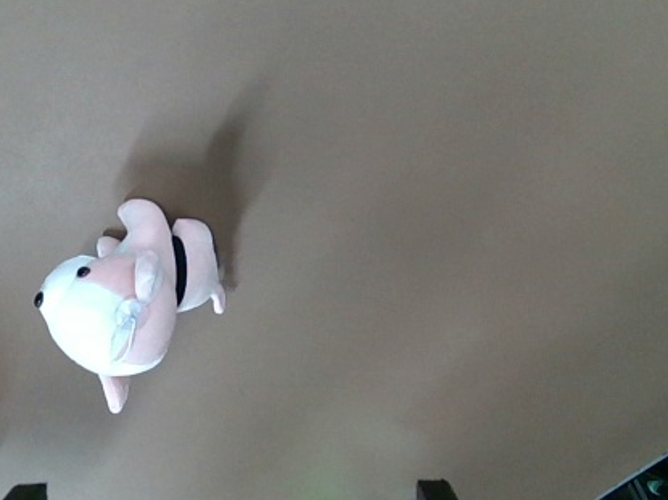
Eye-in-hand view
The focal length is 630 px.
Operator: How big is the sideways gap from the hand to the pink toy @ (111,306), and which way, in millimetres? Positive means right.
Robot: -113
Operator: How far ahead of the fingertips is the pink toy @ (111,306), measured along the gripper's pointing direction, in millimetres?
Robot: 326
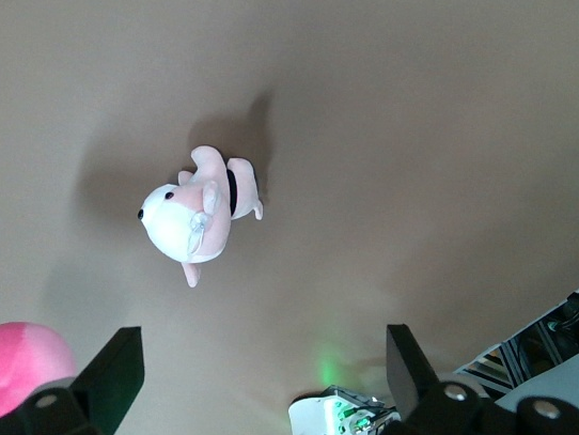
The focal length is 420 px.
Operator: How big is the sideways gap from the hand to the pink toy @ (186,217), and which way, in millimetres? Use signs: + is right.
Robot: -113
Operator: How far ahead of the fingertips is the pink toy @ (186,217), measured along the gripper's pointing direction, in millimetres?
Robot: 332
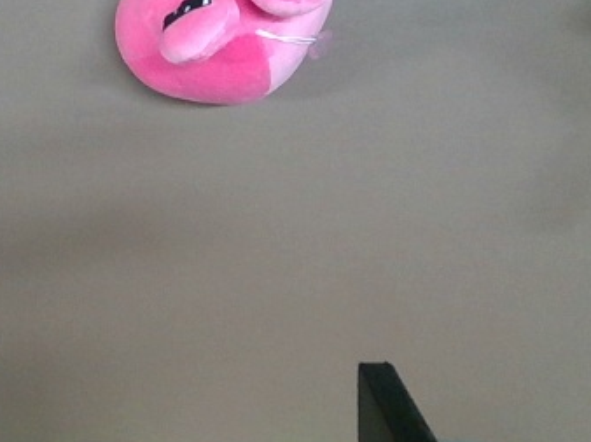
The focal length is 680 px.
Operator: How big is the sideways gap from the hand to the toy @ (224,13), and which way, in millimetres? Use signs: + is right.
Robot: 28
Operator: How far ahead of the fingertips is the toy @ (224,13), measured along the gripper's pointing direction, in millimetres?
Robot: 311
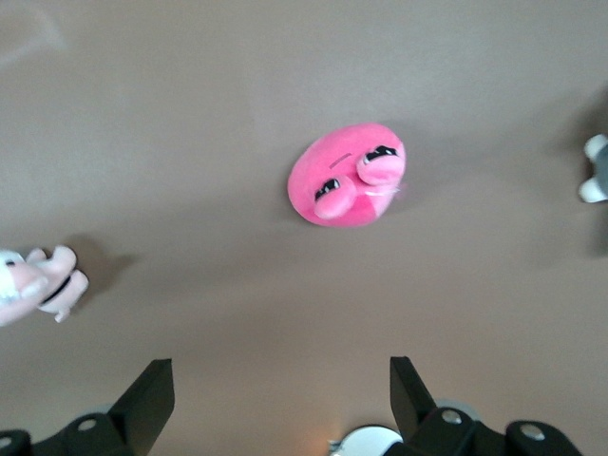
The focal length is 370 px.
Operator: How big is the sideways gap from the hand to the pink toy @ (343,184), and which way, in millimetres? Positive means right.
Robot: 60
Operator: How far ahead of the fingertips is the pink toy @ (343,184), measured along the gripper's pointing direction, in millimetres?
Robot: 307
